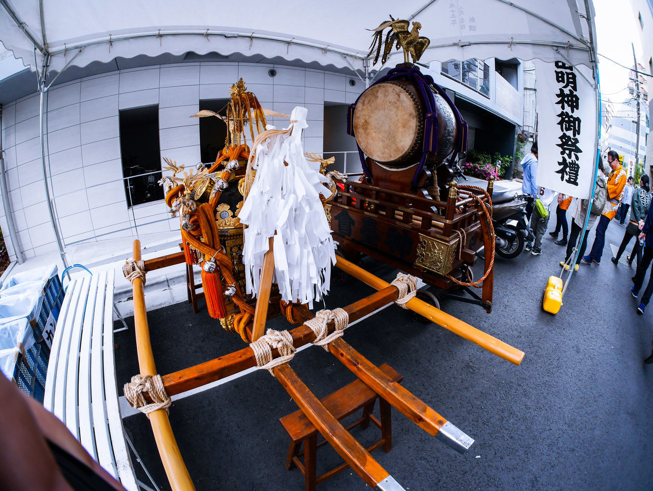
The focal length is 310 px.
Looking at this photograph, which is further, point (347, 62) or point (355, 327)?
point (347, 62)

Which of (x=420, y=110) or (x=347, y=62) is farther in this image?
(x=347, y=62)

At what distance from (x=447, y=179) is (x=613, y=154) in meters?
3.56

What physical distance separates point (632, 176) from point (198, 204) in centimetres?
905

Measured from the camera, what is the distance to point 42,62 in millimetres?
3051

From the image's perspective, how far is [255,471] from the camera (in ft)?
7.03

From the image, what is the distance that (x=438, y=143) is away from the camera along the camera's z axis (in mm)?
3459

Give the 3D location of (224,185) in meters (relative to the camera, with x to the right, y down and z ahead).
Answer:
(-0.69, -0.40, 2.12)

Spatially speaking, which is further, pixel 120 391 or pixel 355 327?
pixel 355 327

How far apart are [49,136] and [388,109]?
3.85m

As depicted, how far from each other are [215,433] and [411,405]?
1649 mm

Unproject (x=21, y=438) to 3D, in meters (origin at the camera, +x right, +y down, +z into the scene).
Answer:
(-0.31, 0.20, 0.32)

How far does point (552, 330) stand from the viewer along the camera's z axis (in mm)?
3650

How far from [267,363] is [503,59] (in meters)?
5.21

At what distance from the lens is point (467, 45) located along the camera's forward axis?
4.93 metres

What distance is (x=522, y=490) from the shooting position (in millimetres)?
2059

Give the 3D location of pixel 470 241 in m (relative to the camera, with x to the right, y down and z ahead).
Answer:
(1.66, -0.05, 3.60)

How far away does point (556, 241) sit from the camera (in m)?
6.29

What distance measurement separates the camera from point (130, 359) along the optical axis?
9.89 feet

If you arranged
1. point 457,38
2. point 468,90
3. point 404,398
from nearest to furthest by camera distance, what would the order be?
point 404,398 < point 457,38 < point 468,90

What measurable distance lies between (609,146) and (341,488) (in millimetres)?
14338

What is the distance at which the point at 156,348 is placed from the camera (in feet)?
10.4

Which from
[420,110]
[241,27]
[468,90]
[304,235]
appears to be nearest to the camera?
[304,235]
